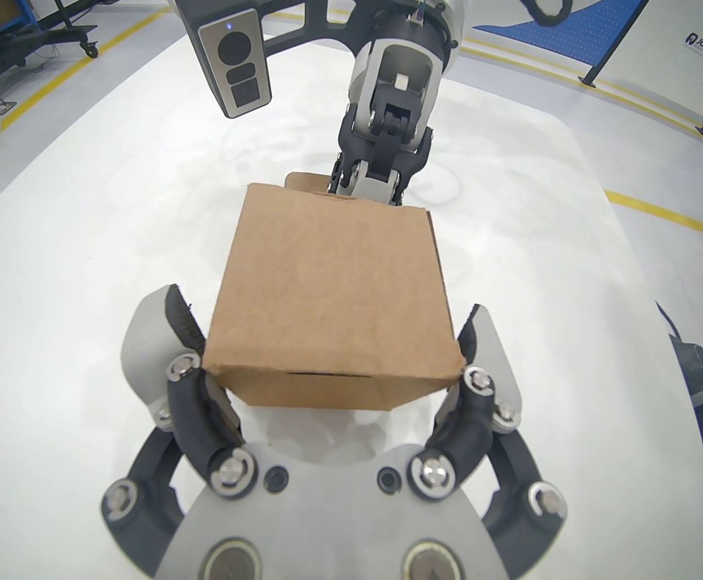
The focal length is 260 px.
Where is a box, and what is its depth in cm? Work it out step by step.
Location: (335, 291)
Endpoints: (220, 289), (451, 322)
Apparent span = √((451 - 220)² + (322 - 289)²) = 233 px
True span ≈ 8.1 cm
Distance = focal length × true span / apparent span = 260 × 8.1 / 233 = 9.0 cm
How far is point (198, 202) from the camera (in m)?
0.207
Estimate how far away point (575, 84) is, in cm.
202.6
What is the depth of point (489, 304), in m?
0.200
